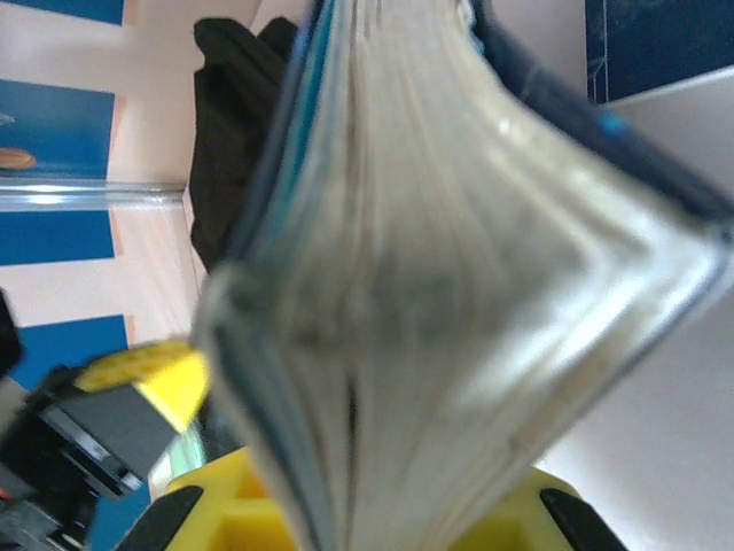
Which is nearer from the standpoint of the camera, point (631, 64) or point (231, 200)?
point (631, 64)

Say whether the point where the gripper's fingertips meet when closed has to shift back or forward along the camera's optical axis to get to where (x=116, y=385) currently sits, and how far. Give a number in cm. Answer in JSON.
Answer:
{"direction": "forward", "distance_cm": 12.2}

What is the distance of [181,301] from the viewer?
2.858 feet

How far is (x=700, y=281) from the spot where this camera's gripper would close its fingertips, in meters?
0.162

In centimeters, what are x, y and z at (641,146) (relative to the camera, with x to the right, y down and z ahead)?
(12.0, -5.5, 19.2)

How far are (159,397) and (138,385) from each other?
0.012 meters

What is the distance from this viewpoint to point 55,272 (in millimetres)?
775

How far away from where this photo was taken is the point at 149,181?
34.03 inches

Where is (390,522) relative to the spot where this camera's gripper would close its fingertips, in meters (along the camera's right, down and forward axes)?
(0.002, -0.003, -0.038)

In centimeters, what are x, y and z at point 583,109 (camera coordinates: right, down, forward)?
(10.3, -7.7, 20.9)

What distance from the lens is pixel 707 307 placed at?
0.179 meters

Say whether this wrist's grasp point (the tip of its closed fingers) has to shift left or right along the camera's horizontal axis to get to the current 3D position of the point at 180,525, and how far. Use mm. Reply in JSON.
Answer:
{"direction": "left", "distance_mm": 24}

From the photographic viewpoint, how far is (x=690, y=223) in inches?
6.93

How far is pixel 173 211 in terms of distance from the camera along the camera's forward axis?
0.917m

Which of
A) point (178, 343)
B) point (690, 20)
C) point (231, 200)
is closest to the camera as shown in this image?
point (690, 20)

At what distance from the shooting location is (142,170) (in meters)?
0.821

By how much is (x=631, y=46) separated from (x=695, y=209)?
7.3 cm

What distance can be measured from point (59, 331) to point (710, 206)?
2.878 feet

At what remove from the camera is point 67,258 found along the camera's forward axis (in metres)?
0.791

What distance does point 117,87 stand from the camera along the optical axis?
2.033 ft

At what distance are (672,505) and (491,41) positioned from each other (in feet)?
0.793

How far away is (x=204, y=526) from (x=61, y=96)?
0.735 metres

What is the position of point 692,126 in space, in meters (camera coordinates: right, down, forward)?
(0.131, -0.058, 0.177)

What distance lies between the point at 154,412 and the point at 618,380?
0.226 meters

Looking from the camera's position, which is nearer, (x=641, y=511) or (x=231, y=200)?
(x=641, y=511)

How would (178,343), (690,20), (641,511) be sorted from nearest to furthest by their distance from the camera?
1. (690,20)
2. (641,511)
3. (178,343)

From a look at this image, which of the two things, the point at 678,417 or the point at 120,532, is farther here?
the point at 120,532
